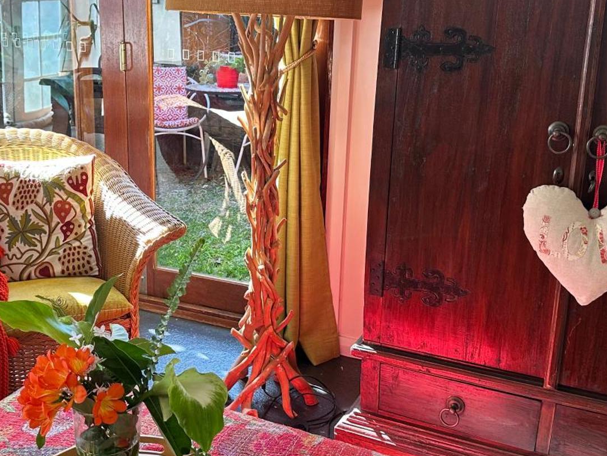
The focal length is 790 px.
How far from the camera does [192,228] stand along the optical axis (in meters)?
3.17

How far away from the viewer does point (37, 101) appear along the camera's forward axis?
3.30 meters

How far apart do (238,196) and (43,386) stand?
1.93 metres

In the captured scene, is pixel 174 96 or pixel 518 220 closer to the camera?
pixel 518 220

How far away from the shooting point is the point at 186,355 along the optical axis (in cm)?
284

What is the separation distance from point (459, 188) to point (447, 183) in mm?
32

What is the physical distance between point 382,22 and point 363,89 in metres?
0.73

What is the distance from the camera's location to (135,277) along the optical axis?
2277 mm

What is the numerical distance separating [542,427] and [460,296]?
377 mm

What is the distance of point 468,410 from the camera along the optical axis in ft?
6.92

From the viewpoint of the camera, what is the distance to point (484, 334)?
2.04 meters

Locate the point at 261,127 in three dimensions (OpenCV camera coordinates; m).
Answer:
(-0.12, -0.28, 2.18)

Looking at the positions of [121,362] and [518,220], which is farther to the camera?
[518,220]

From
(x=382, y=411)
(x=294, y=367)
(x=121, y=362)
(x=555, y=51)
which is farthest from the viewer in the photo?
(x=294, y=367)

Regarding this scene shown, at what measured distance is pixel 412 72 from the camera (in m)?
1.94

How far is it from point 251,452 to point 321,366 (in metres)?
1.36

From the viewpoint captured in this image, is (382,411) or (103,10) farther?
(103,10)

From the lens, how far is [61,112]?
3257 millimetres

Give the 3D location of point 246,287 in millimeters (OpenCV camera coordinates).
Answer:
(-226, 230, 3067)

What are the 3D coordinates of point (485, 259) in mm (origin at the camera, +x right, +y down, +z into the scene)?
(442, 76, 1982)

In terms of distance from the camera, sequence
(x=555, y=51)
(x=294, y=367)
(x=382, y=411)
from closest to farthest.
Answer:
1. (x=555, y=51)
2. (x=382, y=411)
3. (x=294, y=367)

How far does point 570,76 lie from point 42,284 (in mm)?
1550

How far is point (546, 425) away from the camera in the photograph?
203cm
